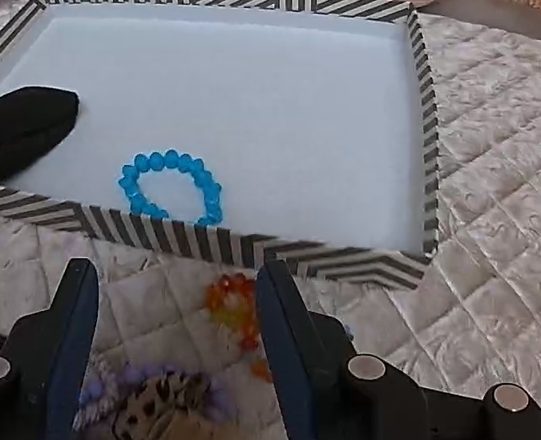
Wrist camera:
point (400, 421) camera distance = 7.2 centimeters
camera range to point (421, 302) = 25.0 centimeters
camera range to point (187, 388) = 18.9 centimeters
straight-line distance point (456, 218) to point (400, 421) = 23.0 centimeters
point (377, 296) depth (from camera) = 25.2 centimeters
